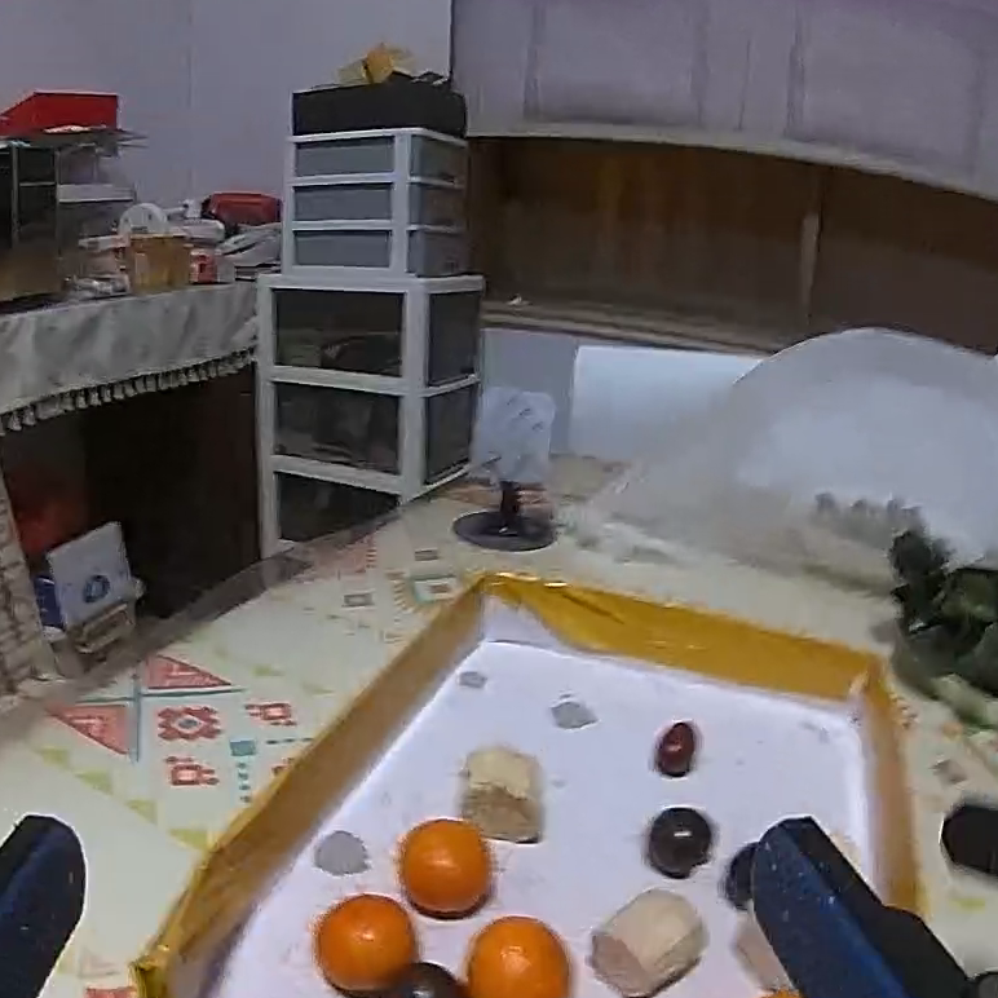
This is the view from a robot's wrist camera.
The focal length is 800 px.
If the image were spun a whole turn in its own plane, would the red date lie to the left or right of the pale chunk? Right
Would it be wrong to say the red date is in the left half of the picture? Yes
